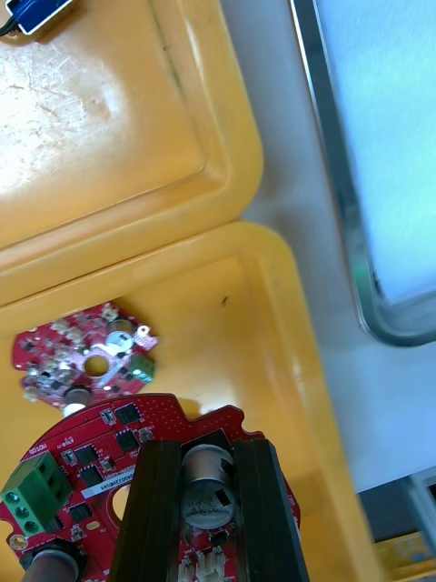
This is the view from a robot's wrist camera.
From where the picture was taken, the spot at (139, 173) is about 0.21m away.
From where the picture was taken, the spot at (275, 29) is about 0.19m away.
From where the picture was taken, the spot at (31, 248) is about 0.18m away.
